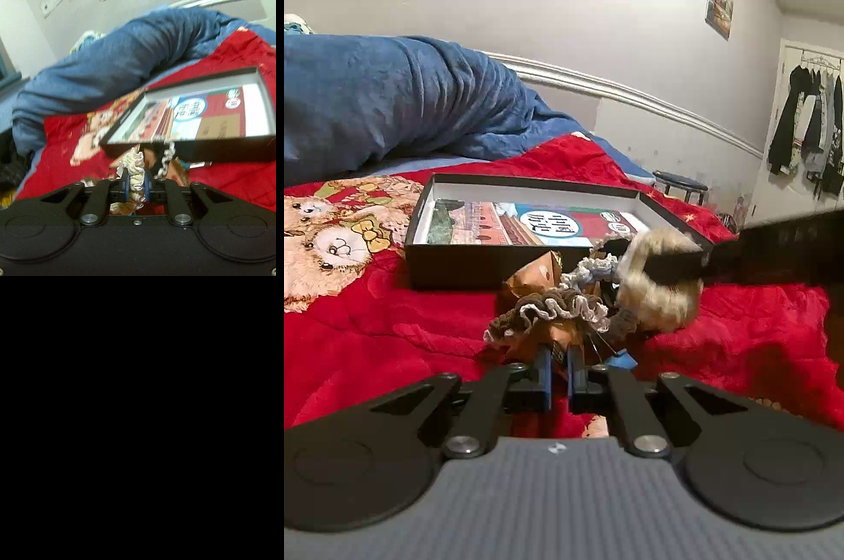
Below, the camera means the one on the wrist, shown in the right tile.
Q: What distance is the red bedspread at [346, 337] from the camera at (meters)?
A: Roughly 0.172 m.
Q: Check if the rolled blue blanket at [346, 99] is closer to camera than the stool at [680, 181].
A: Yes
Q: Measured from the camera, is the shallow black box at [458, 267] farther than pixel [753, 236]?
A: Yes
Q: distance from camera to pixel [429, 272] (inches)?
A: Roughly 9.3 in from the viewpoint.
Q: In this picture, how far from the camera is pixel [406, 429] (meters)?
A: That's 0.061 m.
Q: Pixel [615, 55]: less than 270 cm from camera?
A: Yes
